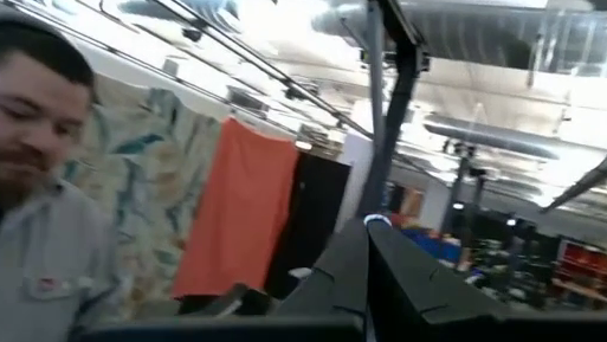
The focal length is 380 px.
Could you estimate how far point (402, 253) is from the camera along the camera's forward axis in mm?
80

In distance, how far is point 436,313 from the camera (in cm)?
5.8

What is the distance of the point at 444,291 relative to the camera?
6.4 centimetres

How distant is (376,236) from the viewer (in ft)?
0.301

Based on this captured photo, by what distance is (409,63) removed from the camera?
0.854 meters

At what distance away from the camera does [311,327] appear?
3.6 centimetres

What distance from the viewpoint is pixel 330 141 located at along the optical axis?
5.167 m

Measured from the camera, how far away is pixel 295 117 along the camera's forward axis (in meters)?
5.210

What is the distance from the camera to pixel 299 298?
0.063 m
